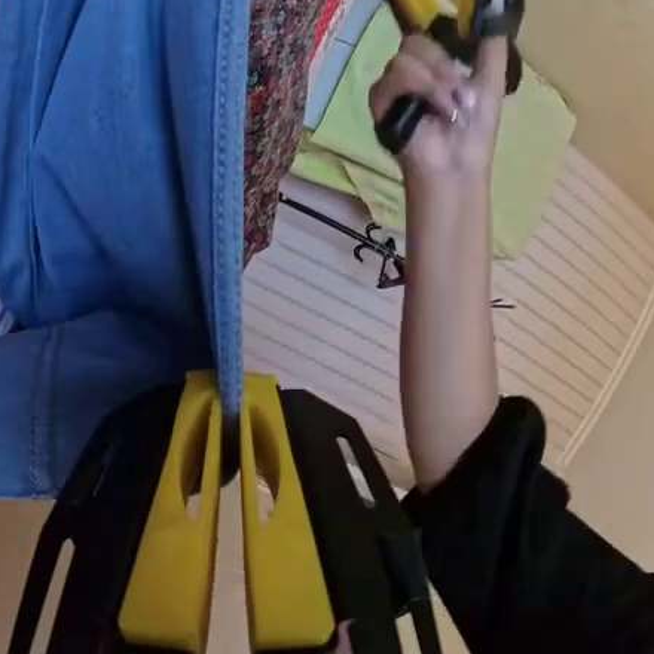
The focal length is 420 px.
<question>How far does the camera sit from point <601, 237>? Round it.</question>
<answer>1.79 m</answer>
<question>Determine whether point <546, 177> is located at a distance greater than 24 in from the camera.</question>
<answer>Yes</answer>
